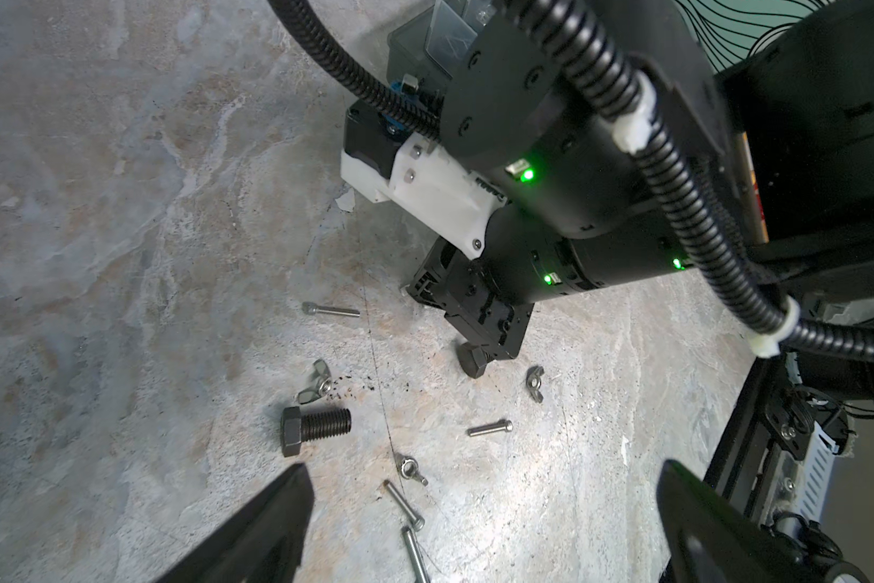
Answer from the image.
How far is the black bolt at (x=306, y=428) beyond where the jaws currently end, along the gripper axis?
0.097 m.
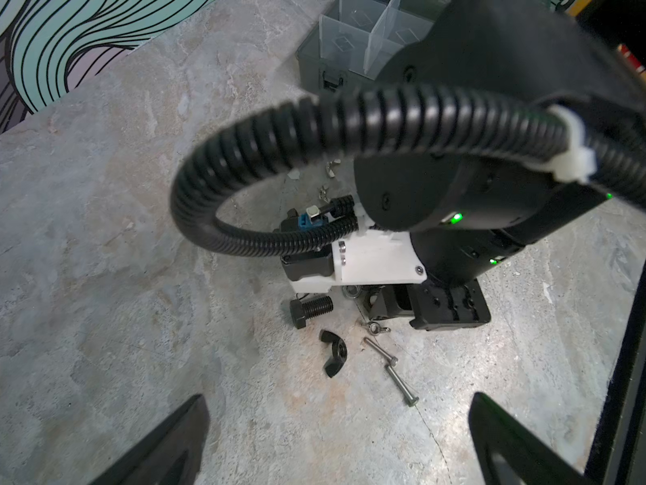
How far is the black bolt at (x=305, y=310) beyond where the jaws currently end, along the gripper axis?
0.147 m.
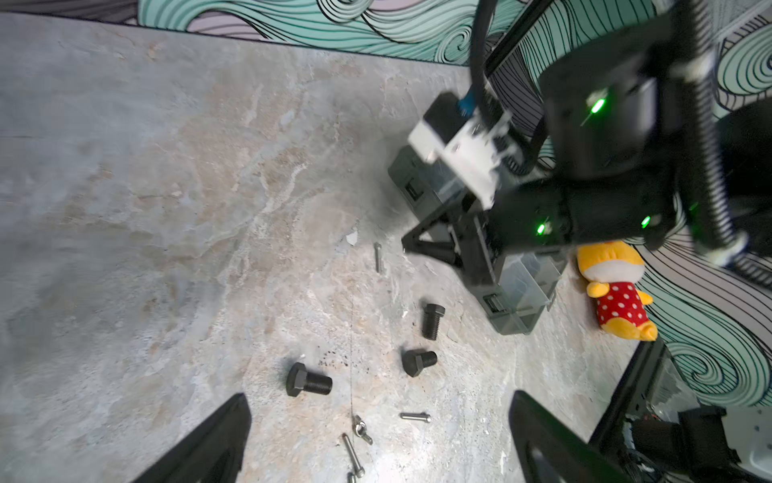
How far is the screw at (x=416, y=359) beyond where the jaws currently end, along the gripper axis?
0.152 m.
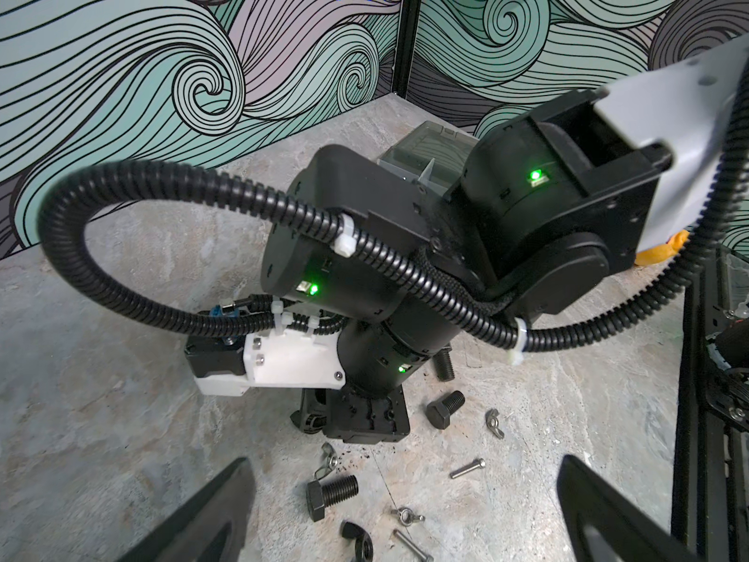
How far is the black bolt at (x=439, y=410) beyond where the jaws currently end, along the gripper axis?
0.160 m.
